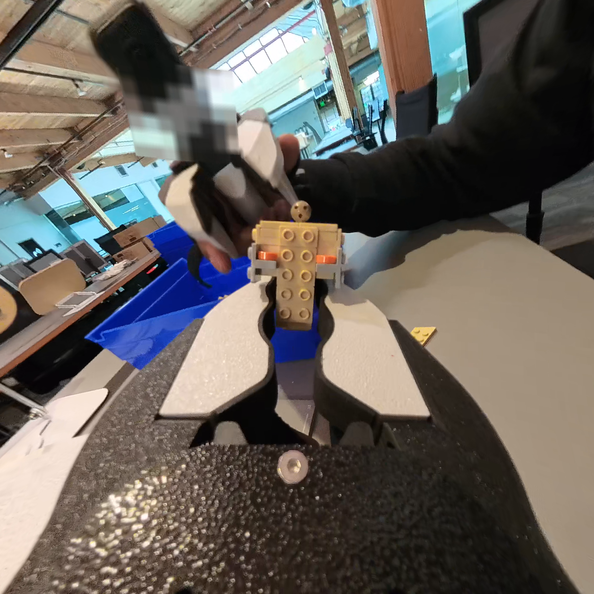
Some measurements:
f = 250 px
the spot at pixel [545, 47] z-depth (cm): 22
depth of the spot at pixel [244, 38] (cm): 444
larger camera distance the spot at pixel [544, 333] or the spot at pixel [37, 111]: spot at pixel [37, 111]
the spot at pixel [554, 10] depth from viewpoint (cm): 21
